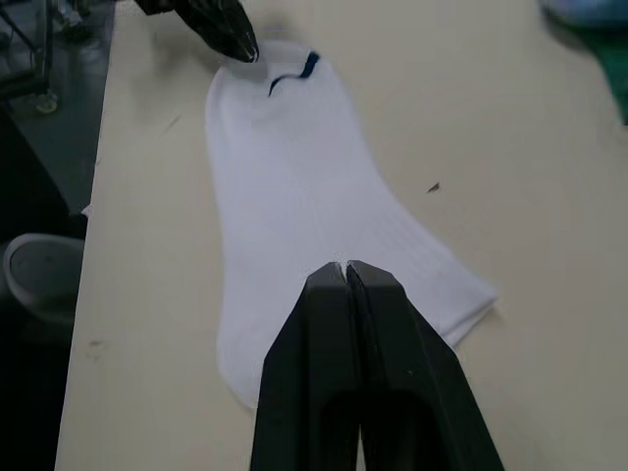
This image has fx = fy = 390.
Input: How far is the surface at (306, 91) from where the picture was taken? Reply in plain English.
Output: The surface at (306, 91) sits 23.4 cm from the camera.
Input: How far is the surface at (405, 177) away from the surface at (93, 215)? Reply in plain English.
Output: The segment joining the surface at (405, 177) and the surface at (93, 215) has a length of 16.3 cm.
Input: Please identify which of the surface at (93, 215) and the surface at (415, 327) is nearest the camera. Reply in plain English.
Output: Of the surface at (93, 215) and the surface at (415, 327), the camera is closer to the surface at (415, 327).
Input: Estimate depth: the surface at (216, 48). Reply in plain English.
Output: Measured from the camera, the surface at (216, 48) is 23.7 cm away.
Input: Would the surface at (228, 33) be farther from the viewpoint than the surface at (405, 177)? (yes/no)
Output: Yes
